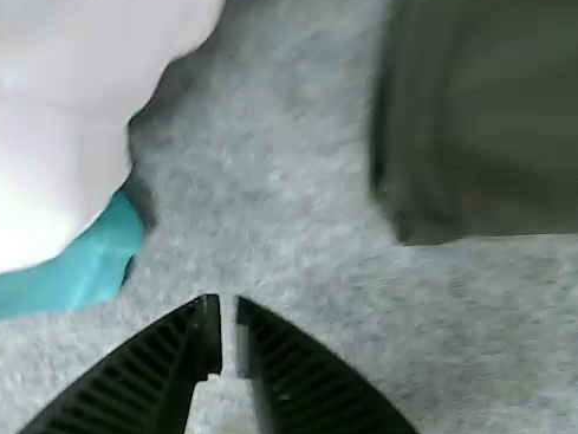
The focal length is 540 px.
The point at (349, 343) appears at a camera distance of two hundred twenty-eight millimetres.
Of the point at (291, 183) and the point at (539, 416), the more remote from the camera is the point at (539, 416).
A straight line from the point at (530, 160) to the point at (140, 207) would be one hundred thirty-nine millimetres long.
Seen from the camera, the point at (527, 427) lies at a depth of two hundred fifty-nine millimetres.
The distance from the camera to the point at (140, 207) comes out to one hundred ninety-three millimetres.
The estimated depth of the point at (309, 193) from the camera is one hundred ninety-seven millimetres.
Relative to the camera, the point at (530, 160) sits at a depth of one hundred ninety-eight millimetres.
